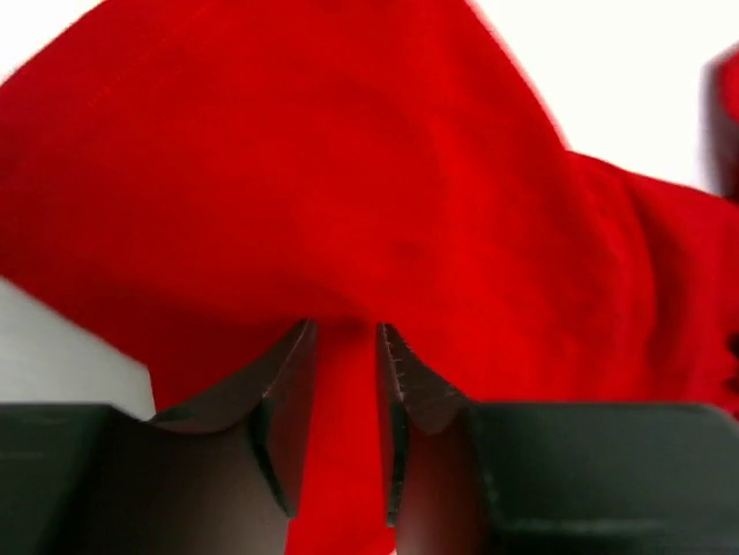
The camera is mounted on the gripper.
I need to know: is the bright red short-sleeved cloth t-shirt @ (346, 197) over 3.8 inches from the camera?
yes
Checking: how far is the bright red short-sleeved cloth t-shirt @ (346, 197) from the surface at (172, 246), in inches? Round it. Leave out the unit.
2
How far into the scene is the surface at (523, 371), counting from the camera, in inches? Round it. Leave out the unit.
8
